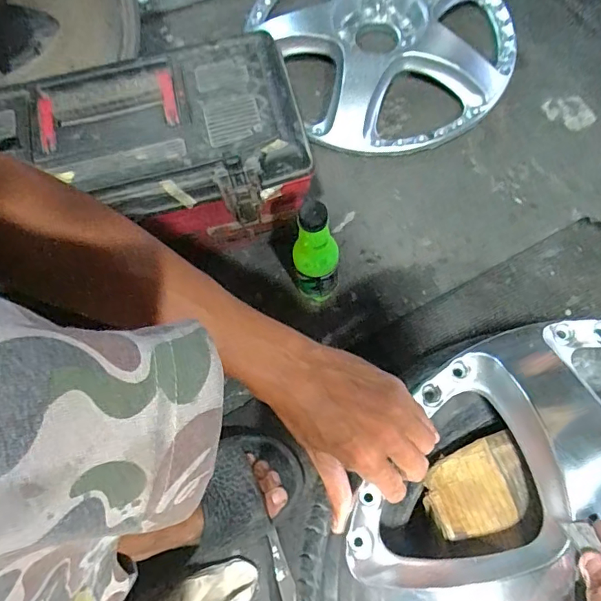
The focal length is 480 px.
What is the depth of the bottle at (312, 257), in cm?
57.9
